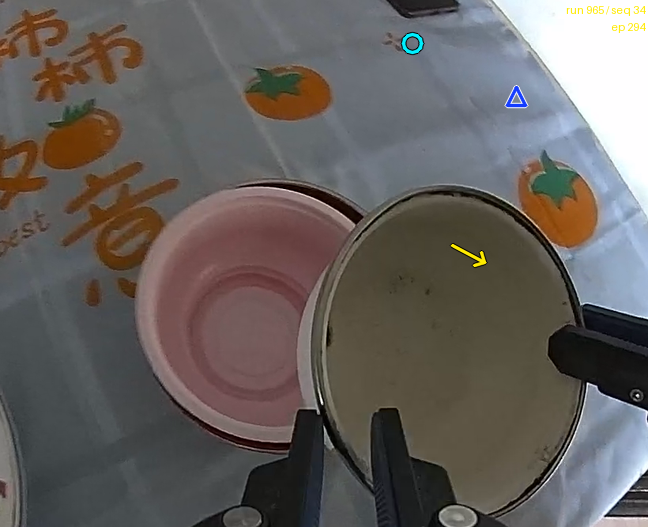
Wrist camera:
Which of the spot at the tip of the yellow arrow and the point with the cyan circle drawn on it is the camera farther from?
The point with the cyan circle drawn on it.
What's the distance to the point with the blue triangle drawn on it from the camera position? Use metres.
0.396 meters.
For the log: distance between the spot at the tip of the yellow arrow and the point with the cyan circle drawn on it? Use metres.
0.288 meters.
